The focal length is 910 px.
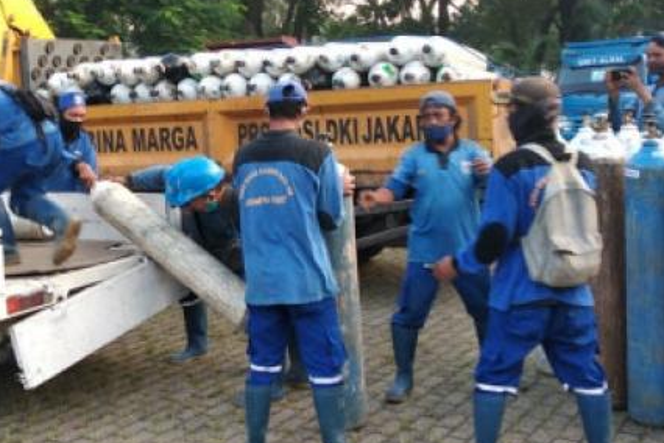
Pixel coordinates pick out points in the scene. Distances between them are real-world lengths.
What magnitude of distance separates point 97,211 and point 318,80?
2289 mm

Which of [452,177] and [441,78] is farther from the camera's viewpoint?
[441,78]

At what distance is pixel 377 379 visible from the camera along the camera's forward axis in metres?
5.44

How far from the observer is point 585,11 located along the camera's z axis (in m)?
24.9

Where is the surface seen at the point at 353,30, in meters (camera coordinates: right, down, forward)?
(0.65, -5.95, 28.33)

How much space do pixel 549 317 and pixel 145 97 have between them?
4908 mm

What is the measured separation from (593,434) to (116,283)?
2.59 m

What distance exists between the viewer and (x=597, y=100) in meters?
16.1

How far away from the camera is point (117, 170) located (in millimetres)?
7996

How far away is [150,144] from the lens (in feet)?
25.5

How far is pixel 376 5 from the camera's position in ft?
91.4

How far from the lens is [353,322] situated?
4.54 m

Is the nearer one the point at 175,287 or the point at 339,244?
the point at 339,244

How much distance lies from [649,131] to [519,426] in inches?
61.7

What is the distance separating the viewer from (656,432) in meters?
4.43

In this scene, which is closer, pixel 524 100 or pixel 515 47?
pixel 524 100

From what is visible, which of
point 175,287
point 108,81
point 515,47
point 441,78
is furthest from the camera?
point 515,47

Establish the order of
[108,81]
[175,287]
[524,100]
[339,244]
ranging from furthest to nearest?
[108,81] > [175,287] > [339,244] > [524,100]

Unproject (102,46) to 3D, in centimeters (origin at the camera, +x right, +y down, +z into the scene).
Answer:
(-239, -183, 935)

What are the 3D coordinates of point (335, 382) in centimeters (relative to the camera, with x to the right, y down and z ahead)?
(2, 70, 400)

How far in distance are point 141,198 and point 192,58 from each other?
7.23ft

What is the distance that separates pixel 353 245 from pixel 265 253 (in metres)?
0.70

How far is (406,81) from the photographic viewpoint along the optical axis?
6.67 meters
